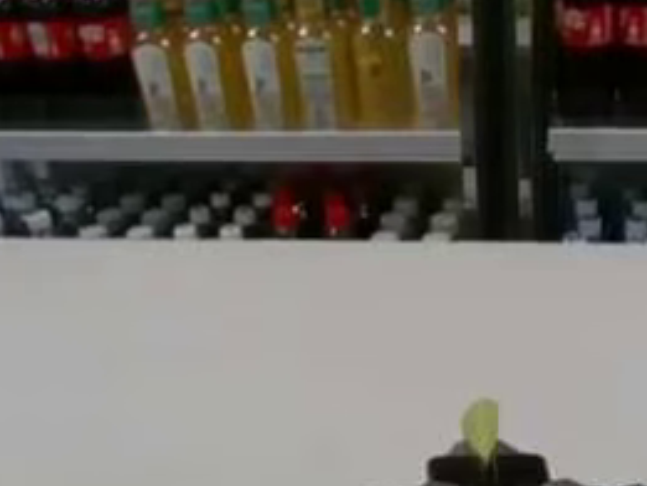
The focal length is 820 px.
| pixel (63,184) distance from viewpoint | 1417 mm |
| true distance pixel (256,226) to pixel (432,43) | 379 mm |
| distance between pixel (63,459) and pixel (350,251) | 229 mm |
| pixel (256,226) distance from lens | 1219 mm |
